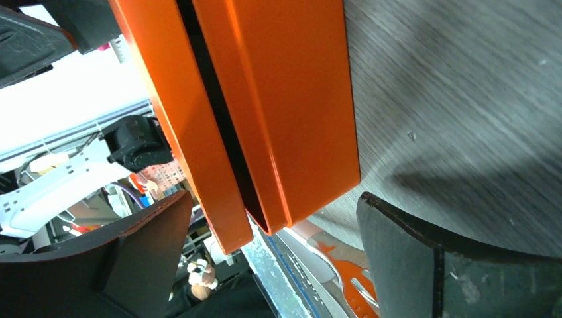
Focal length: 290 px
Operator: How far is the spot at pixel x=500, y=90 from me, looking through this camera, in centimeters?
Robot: 8.2 cm
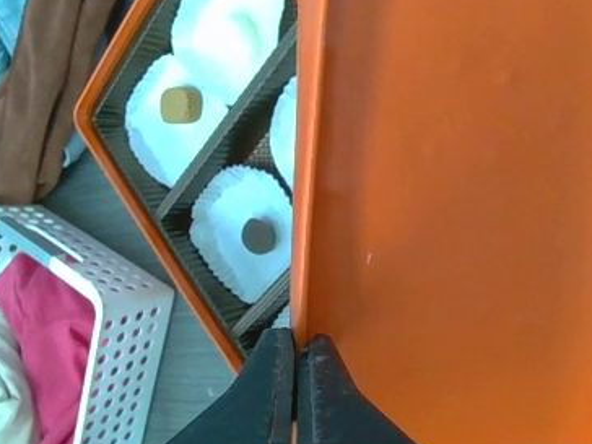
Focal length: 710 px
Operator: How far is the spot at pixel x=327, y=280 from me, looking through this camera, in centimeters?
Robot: 14.7 cm
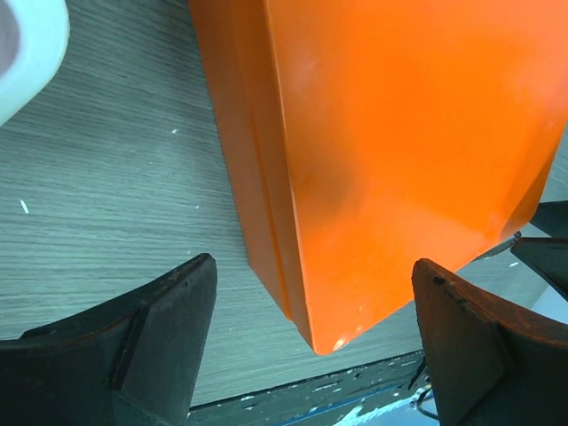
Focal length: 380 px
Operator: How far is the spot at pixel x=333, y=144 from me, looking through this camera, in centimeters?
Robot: 13.8 cm
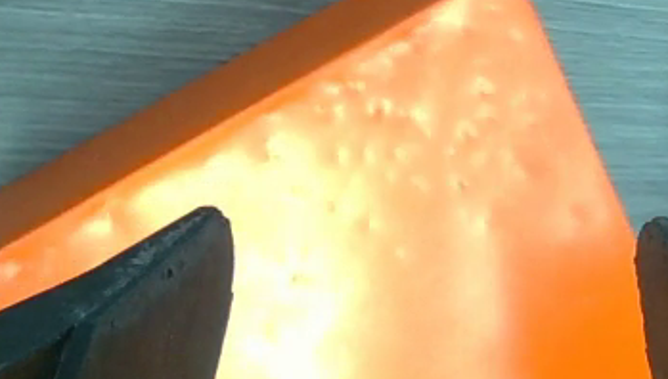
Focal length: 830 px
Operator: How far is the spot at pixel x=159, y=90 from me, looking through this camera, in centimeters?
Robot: 29.8 cm
